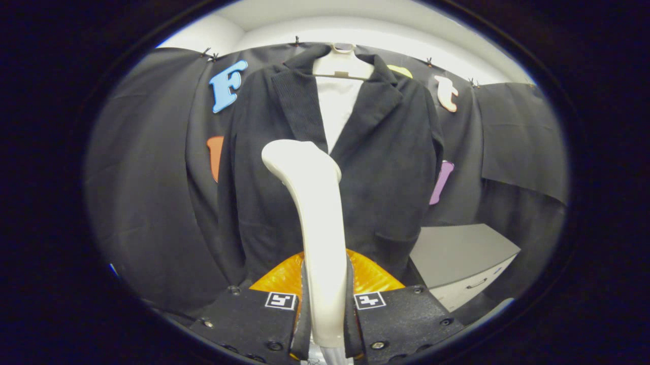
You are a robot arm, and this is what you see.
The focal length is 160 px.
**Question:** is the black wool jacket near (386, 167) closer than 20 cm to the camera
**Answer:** No

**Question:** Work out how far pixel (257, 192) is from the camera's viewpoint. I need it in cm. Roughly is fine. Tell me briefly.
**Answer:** 24 cm, roughly.

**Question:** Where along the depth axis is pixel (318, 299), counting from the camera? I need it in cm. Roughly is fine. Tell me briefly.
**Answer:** About 8 cm.

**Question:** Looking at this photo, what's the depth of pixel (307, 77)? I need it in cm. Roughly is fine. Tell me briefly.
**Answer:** Somewhere near 22 cm.

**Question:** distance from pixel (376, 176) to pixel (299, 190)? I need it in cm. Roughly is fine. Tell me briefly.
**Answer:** Just about 16 cm.

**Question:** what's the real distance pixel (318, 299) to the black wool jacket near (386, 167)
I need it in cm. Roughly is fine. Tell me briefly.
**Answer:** roughly 22 cm

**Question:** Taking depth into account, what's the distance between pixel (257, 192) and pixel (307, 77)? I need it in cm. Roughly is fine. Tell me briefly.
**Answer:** 23 cm or so.

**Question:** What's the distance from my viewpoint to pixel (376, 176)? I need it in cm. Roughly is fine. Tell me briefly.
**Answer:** Maybe 25 cm.

